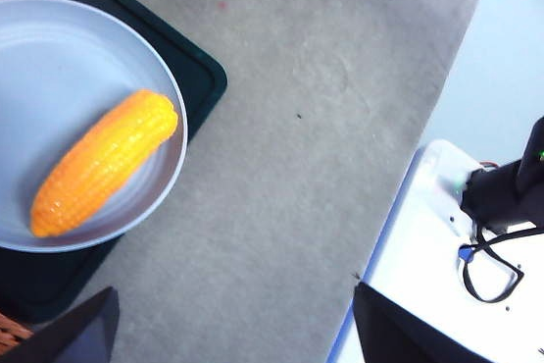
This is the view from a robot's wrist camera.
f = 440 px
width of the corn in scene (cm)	4.4
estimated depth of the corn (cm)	31.8
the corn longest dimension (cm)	14.0
